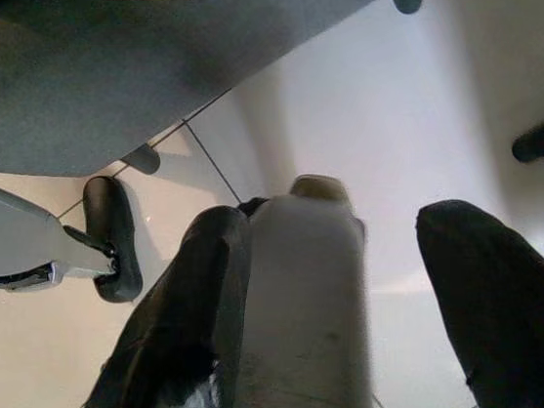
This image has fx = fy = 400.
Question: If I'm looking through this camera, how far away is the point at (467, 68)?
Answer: 539 millimeters

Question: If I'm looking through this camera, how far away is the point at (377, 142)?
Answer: 564 millimeters

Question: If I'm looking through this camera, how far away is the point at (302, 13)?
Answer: 328 millimeters

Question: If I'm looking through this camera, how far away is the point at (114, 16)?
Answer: 229 millimeters

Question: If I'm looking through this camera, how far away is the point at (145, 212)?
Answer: 624 millimeters

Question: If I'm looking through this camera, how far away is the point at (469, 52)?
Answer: 536 millimeters

